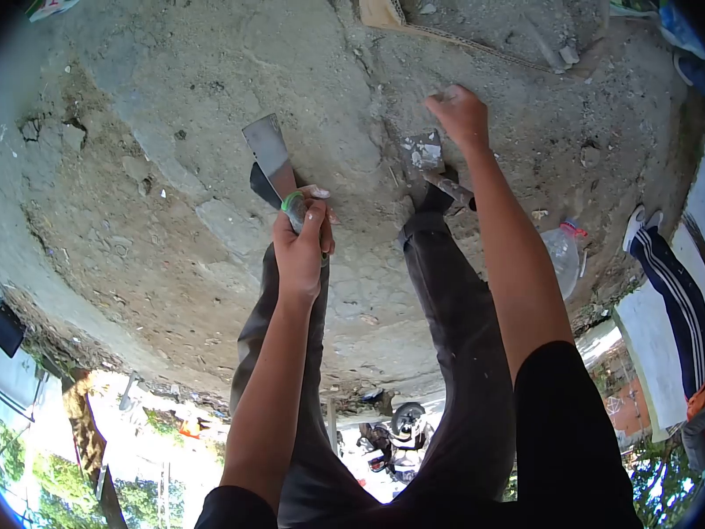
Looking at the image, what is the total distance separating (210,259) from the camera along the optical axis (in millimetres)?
750

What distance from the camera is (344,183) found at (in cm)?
62.8

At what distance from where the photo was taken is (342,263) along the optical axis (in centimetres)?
81.2

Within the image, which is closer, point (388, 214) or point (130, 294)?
point (388, 214)

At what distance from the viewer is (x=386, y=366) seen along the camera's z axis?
1444 millimetres

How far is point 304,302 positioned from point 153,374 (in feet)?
6.461

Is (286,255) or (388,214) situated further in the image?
(388,214)

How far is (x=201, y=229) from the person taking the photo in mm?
695

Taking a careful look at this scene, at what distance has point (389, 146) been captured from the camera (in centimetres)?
58.4

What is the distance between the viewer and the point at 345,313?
99.9 cm

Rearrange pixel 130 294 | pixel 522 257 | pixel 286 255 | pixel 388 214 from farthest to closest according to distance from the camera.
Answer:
pixel 130 294 > pixel 388 214 > pixel 286 255 > pixel 522 257

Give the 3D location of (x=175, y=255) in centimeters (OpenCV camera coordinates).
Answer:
(-58.3, -3.1, 75.5)

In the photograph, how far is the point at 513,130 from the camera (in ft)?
1.843

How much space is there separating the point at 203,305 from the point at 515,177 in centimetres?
117.5

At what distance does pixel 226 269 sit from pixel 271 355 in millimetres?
605

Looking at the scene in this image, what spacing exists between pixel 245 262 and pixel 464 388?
67.7 centimetres

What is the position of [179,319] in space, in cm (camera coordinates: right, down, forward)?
(-78.5, 24.8, 102.9)

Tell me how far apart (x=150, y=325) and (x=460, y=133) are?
144.9 cm

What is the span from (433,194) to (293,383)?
586 mm

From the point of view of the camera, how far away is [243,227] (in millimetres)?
673

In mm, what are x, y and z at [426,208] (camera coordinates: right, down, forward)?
(200, -152, 708)

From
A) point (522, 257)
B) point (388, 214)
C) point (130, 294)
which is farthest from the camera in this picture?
point (130, 294)

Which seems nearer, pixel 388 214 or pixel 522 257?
pixel 522 257
